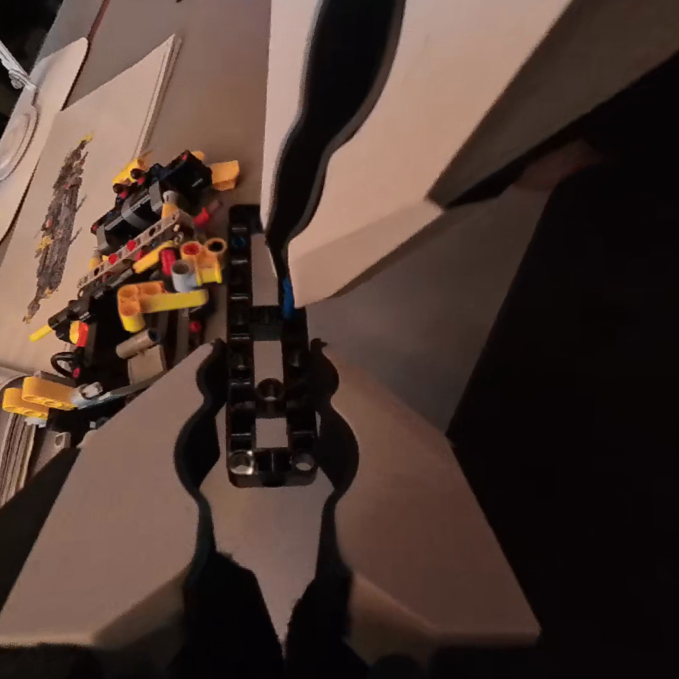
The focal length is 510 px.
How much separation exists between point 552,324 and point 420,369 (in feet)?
0.15

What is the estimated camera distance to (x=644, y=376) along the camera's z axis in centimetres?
11.5

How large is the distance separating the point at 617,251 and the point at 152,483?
0.11 m

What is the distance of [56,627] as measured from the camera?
0.06m

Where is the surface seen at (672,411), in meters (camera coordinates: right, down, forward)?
(0.065, 0.015, 0.110)

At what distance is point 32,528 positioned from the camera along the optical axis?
0.227ft

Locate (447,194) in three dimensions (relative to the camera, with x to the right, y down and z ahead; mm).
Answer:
(15, -21, 82)

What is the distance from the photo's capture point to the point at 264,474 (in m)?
0.12

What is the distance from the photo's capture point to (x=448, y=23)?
0.247 ft

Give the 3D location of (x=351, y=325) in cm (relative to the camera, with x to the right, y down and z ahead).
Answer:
(0.3, -0.3, 19.0)

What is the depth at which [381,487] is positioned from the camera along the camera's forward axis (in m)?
0.09

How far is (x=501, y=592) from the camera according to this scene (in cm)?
6.9

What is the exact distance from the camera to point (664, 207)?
0.13 m

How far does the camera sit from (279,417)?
132mm
